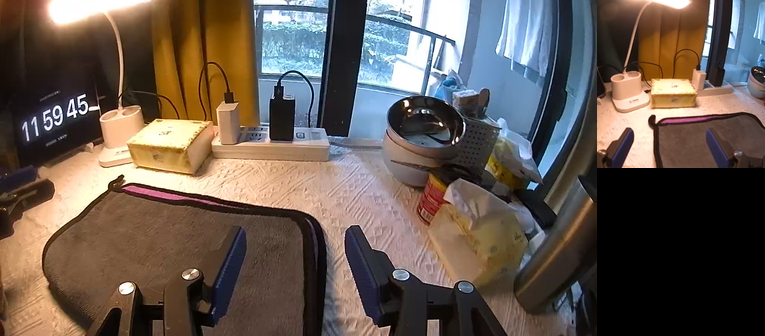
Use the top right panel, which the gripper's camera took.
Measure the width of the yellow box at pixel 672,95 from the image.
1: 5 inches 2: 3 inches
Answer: 1
